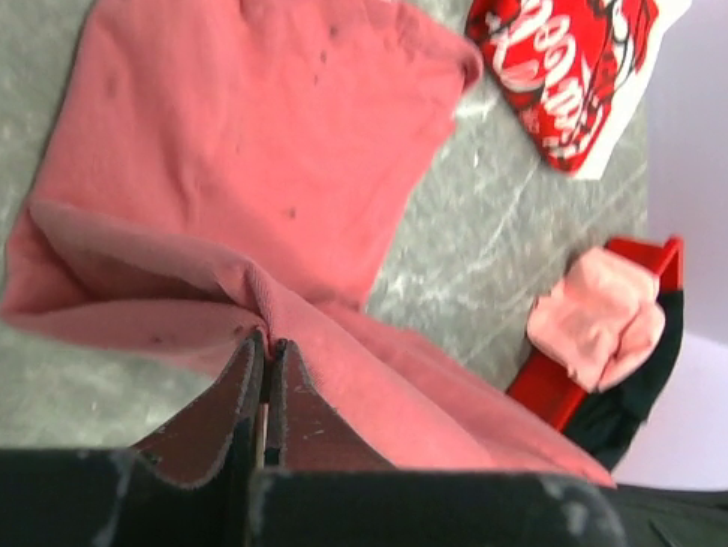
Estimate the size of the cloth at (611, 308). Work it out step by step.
Physical size ≈ 14.9 cm
Endpoints: (558, 362), (650, 271)
Size in pixels = √((650 - 558)² + (362 - 271)²) = 129 px
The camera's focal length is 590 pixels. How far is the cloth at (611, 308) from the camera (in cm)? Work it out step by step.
Depth = focal length · physical size / size in pixels = 590 · 14.9 / 129 = 68.1 cm
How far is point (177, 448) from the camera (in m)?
0.079
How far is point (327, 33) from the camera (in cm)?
32.6
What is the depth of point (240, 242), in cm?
33.6
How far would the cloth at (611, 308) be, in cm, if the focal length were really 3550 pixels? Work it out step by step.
Depth = focal length · physical size / size in pixels = 3550 · 14.9 / 129 = 410.0 cm
